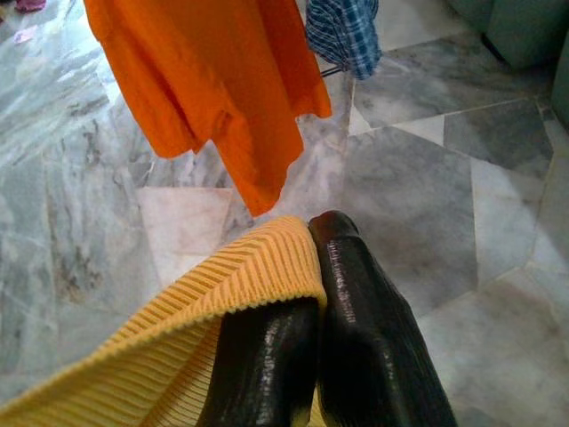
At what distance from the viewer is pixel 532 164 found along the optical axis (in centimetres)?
85.9

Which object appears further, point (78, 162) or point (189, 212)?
point (78, 162)

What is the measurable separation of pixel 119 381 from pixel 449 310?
31.91 inches

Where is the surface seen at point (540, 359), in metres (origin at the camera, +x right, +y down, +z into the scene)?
(0.491, 0.288, 0.683)

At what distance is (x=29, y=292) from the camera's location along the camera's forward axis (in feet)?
3.39

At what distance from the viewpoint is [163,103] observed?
449 millimetres

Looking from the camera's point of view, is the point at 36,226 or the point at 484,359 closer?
the point at 484,359

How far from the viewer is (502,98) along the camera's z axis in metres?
0.95

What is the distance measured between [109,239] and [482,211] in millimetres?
1009

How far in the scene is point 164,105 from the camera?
0.45m

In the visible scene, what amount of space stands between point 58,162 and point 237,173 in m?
1.02

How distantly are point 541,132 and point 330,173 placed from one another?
1.753 ft

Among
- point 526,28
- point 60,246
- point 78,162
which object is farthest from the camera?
point 78,162

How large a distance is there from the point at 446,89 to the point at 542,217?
432mm

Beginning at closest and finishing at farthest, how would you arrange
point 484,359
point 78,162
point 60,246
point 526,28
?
point 484,359, point 526,28, point 60,246, point 78,162

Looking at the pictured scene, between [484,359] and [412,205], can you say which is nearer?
[484,359]

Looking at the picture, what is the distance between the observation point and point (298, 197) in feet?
3.18

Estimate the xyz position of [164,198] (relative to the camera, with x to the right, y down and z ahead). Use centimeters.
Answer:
(-36.4, -3.3, 107.9)

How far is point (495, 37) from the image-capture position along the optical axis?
37.55 inches

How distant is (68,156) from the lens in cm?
128.3

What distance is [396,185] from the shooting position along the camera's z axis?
0.92 metres

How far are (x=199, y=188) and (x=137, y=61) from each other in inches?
26.47

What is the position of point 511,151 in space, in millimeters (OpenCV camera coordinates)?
(564, -145, 883)
